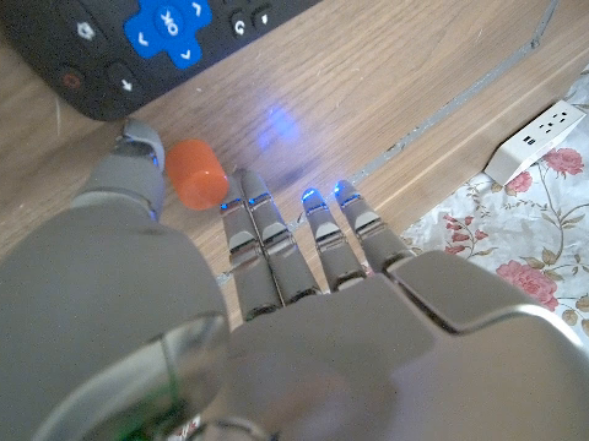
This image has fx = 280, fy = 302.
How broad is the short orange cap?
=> 1.0 inches
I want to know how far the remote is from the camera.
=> 3.5 inches
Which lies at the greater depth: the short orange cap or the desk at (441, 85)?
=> The desk
